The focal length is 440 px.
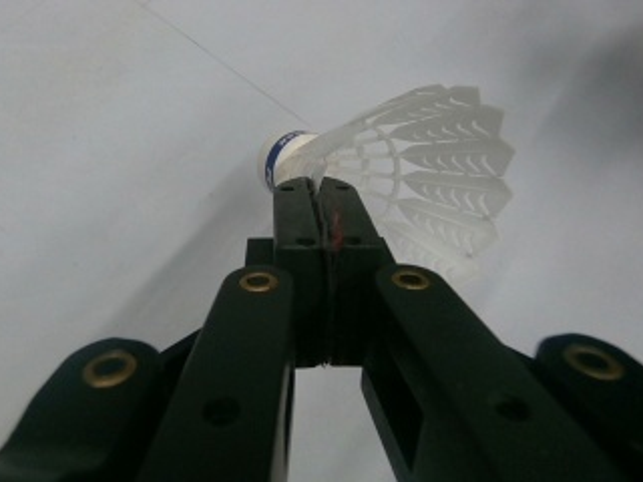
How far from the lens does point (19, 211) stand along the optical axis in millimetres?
165

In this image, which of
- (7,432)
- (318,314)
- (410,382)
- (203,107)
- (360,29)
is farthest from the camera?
(360,29)

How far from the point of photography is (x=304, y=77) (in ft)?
0.69

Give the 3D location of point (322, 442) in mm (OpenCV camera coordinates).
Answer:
(0, 75, 163)

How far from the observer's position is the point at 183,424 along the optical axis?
4.9 centimetres

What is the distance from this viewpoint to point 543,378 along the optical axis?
63mm

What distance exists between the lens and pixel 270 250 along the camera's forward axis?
98 millimetres

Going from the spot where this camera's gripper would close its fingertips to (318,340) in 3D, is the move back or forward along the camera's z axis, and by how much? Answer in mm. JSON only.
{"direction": "back", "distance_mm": 19}

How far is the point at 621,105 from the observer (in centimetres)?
24.5

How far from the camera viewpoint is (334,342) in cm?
8.9

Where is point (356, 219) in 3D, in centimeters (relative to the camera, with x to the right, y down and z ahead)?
(0.8, -0.5, 10.1)

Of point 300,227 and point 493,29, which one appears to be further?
point 493,29

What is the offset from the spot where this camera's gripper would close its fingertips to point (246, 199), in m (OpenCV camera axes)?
(-0.029, -0.013, 0.078)

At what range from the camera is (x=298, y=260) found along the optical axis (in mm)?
88

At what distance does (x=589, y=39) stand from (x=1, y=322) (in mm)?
322

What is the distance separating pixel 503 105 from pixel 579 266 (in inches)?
3.44

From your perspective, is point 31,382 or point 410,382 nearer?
point 410,382

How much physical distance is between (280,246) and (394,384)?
0.113 ft

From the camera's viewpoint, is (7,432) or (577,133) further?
(577,133)

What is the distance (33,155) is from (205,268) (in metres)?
0.09

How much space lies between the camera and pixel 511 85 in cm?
23.5

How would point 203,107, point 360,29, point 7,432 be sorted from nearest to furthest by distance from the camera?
point 7,432, point 203,107, point 360,29

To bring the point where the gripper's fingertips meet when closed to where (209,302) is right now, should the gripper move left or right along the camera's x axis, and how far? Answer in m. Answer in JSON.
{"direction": "left", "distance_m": 0.041}

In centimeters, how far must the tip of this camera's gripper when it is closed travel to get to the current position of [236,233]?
8.0

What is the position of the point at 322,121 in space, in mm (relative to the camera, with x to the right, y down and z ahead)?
(0, -56, 206)

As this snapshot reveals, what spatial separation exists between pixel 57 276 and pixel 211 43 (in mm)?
129

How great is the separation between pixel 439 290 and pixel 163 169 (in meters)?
0.14
